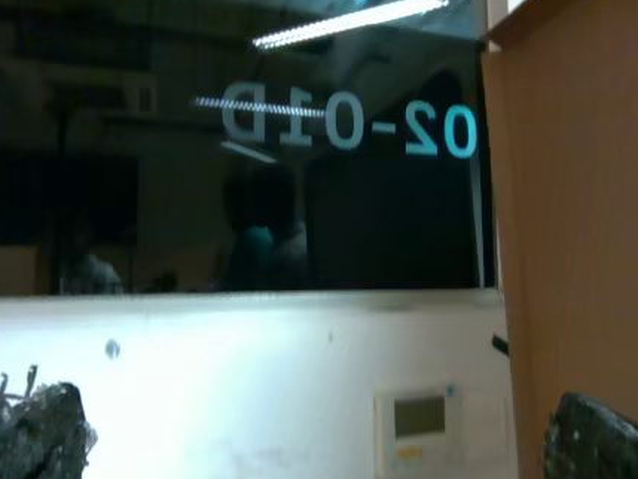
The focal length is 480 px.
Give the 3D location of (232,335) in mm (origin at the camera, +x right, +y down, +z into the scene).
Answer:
(-112, 124, 629)

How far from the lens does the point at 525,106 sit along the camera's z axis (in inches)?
29.02

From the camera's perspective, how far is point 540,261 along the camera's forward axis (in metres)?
0.707

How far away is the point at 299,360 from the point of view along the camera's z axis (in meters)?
0.652

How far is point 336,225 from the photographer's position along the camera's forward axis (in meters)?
0.705

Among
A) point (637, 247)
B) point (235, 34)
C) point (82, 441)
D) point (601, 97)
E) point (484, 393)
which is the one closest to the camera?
point (82, 441)

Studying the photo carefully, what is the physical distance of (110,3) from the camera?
0.633 meters

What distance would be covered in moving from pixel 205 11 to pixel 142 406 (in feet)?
1.751

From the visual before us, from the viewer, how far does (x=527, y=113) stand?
73.3 cm

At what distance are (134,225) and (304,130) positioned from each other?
10.67 inches

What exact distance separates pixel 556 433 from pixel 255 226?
59.1cm

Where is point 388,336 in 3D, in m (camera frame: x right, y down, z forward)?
(0.101, 0.140, 0.697)

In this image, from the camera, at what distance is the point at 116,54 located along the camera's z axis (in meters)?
0.630

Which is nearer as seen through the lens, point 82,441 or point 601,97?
point 82,441

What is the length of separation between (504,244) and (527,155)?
0.141 metres

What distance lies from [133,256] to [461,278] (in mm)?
488

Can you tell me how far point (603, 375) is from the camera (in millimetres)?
601

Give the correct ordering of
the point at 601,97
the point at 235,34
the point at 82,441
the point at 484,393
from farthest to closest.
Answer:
the point at 484,393, the point at 235,34, the point at 601,97, the point at 82,441

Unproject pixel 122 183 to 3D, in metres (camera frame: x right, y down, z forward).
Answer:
(-0.251, -0.071, 0.617)

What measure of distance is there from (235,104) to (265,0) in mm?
169

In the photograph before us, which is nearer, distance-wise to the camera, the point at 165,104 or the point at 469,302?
the point at 165,104

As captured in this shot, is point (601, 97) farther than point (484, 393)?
No

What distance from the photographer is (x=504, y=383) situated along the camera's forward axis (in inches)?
29.41
